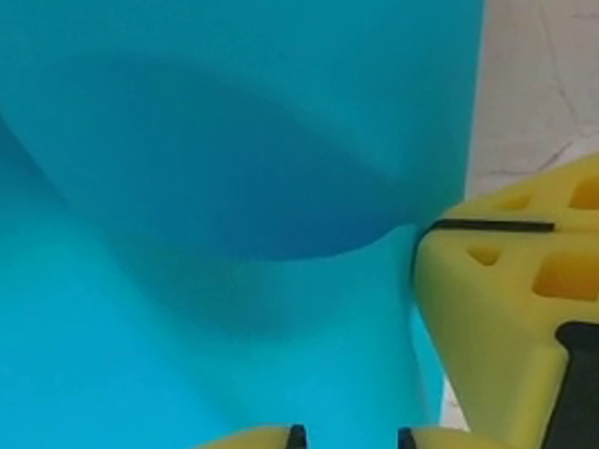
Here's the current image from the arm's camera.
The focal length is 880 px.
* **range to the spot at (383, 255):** 16.0 cm
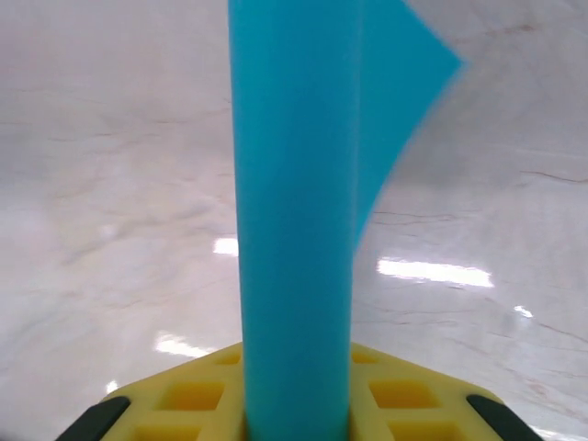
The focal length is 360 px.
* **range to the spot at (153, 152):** 15.6 cm
